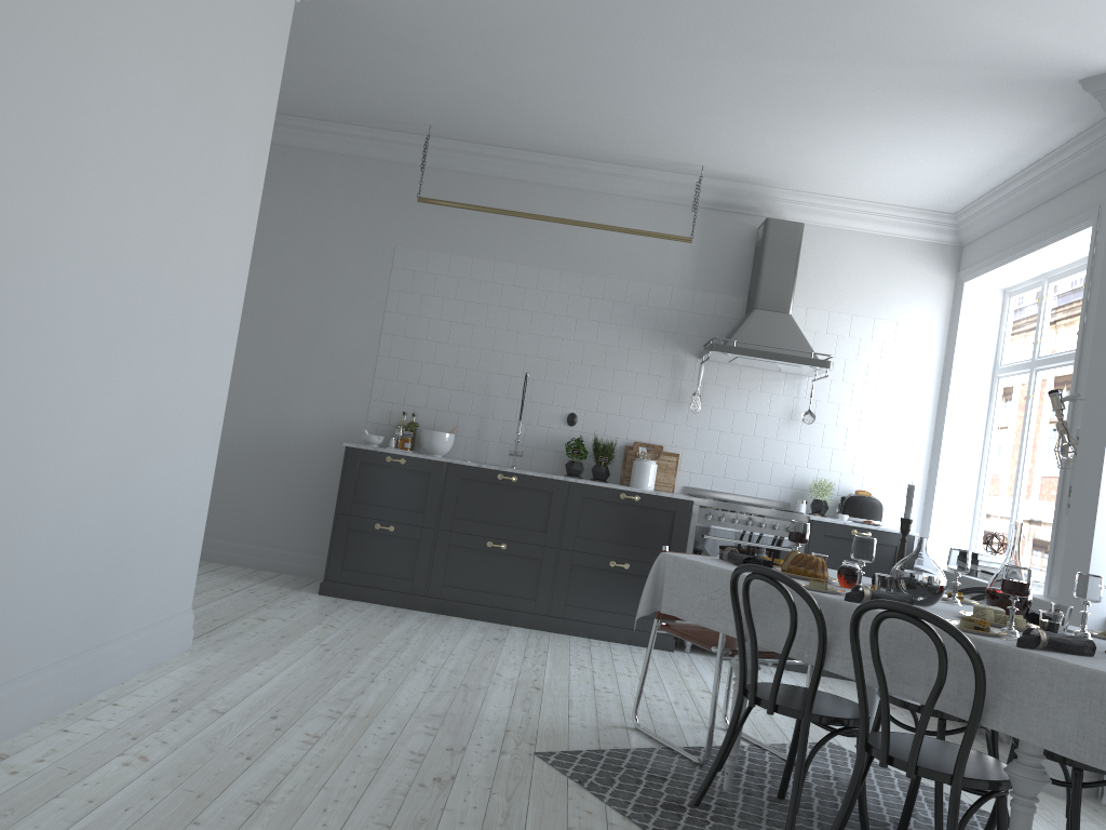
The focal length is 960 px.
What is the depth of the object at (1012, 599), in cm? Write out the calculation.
Edge pixels: (1012, 564), (1010, 636)
Actual span: about 22.4 cm
Span in the image = sqrt((1012 - 1010)^2 + (636 - 564)^2) = 72 px
Depth = focal length * actual span / span in the image = 960 * 22.4 / 72 = 298.7 cm
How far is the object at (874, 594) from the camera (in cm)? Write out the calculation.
Edge pixels: (844, 596), (912, 598)
Actual span: about 22.9 cm
Span in the image = sqrt((912 - 844)^2 + (598 - 596)^2) = 68 px
Depth = focal length * actual span / span in the image = 960 * 22.9 / 68 = 323.3 cm
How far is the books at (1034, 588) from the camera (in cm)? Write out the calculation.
Edge pixels: (986, 586), (1044, 586)
Actual span: about 33.9 cm
Span in the image = 1044 - 986 = 58 px
Depth = focal length * actual span / span in the image = 960 * 33.9 / 58 = 561.1 cm
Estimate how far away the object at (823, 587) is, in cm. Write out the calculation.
Edge pixels: (795, 582), (845, 589)
Actual span: about 18.1 cm
Span in the image = sqrt((845 - 795)^2 + (589 - 582)^2) = 50 px
Depth = focal length * actual span / span in the image = 960 * 18.1 / 50 = 347.5 cm
